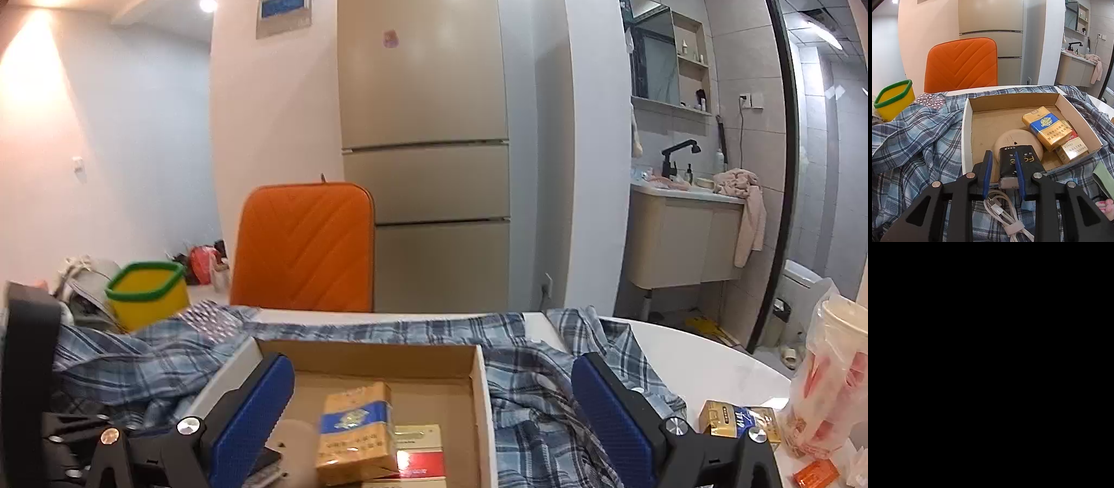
<question>What distance separates the red-and-white pack near 1073,149 from the camera? Measure in centimeters. Answer in JSON.</question>
<answer>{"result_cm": 15.8}</answer>
<question>Which object lies further away from the lens, the black soft pack near 1029,159 or the gold-and-blue soft pack near 1047,128? Answer in JSON.</question>
<answer>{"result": "gold-and-blue soft pack"}</answer>
<question>Which is more close to camera, the spot at 1028,33 or the orange chair near 961,63? Answer in JSON.</question>
<answer>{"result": "orange chair near 961,63"}</answer>
